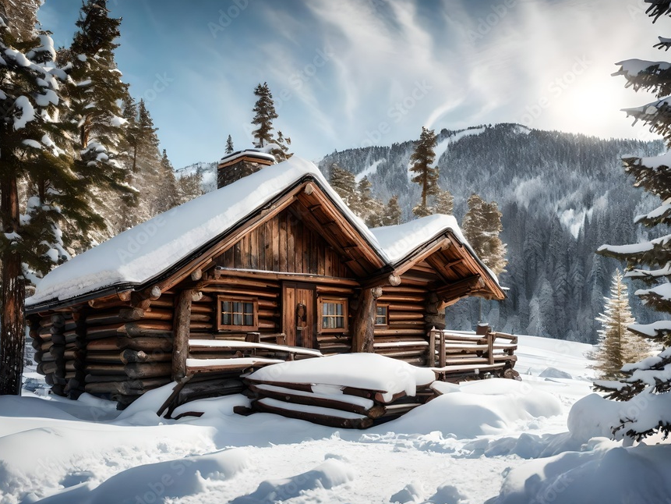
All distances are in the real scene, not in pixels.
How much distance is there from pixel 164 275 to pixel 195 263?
0.66m

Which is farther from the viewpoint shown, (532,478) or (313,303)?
(313,303)

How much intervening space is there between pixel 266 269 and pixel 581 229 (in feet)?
265

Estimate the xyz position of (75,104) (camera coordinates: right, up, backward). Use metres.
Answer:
(-9.02, 5.10, -16.46)

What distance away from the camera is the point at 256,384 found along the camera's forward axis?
10413 millimetres

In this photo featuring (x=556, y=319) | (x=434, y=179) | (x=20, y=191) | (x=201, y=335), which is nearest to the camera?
(x=201, y=335)

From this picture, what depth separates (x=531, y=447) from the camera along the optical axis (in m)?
6.67

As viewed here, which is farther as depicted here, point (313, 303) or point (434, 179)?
point (434, 179)

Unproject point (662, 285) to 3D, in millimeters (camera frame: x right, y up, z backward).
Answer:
(3437, -348, -5039)

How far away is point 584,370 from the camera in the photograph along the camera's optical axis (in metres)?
28.7

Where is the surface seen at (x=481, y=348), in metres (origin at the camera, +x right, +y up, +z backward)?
(4.74, -3.13, -15.56)

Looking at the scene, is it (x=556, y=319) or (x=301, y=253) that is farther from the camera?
(x=556, y=319)

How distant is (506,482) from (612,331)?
865 inches

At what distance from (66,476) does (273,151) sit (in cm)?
2272

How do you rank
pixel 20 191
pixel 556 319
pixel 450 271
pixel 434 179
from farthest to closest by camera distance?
pixel 556 319 → pixel 434 179 → pixel 20 191 → pixel 450 271

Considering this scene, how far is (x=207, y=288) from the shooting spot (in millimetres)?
11268

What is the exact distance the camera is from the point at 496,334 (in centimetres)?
1630

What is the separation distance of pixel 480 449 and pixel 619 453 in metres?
2.77

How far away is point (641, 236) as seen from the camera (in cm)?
7108

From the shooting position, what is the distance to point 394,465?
6205 mm

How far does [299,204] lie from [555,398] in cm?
748

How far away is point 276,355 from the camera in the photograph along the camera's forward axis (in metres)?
11.4

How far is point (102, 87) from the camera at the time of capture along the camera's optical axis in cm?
1940
